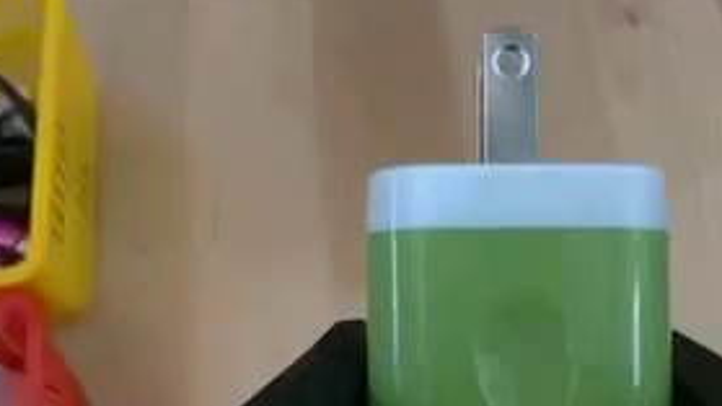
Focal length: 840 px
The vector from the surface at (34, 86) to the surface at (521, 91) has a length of 9.9 in.
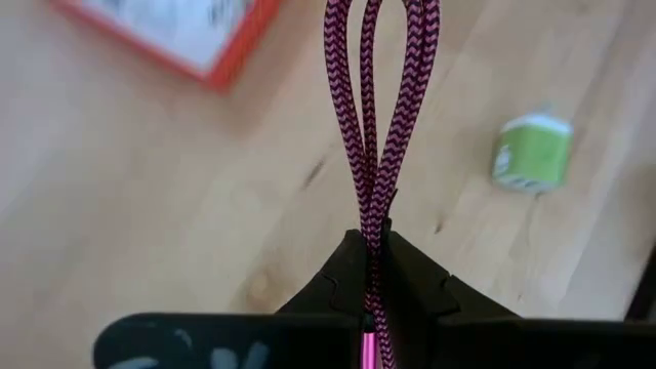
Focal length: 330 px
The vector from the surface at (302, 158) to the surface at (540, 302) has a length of 7.2 in.
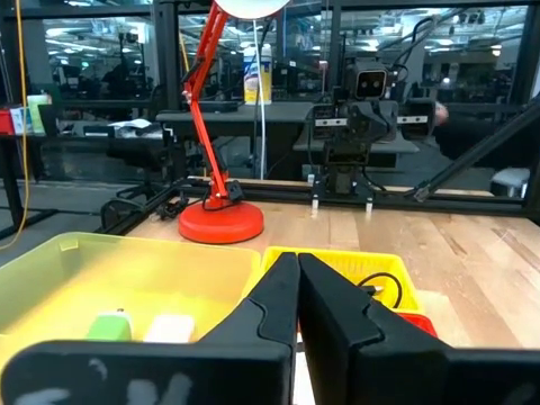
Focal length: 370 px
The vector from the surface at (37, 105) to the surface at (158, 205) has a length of 75.1 in.
